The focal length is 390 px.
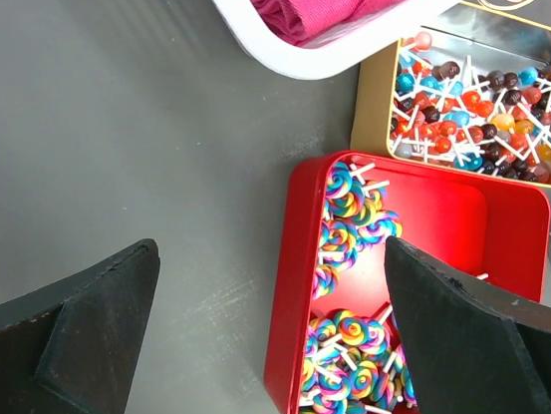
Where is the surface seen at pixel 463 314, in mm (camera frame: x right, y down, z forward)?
(42, 24, 88)

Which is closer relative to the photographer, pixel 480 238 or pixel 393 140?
pixel 393 140

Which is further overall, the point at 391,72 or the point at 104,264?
the point at 391,72

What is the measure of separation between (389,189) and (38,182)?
0.808 feet

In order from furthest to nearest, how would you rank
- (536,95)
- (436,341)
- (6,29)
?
(536,95) > (6,29) > (436,341)

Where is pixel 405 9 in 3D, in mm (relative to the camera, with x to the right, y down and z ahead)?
(65, -99, 193)

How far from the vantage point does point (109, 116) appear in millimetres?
247

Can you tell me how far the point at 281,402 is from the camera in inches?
9.71

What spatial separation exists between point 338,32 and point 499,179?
16.0cm

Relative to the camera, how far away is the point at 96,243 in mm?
247

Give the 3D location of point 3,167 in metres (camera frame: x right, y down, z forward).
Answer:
(-0.165, -0.024, 0.229)

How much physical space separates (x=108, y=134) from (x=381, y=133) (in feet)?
0.584

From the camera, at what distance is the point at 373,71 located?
0.904ft

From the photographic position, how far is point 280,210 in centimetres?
28.4

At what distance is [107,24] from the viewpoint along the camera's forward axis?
245mm

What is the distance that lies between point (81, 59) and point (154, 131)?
0.207 feet

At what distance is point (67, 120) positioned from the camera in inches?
9.42

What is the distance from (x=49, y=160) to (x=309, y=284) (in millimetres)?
177

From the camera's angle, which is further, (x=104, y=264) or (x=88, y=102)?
(x=88, y=102)

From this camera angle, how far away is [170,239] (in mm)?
261

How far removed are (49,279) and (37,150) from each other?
81 mm

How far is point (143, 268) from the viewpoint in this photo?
0.436 ft

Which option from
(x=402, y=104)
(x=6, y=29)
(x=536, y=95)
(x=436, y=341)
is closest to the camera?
(x=436, y=341)
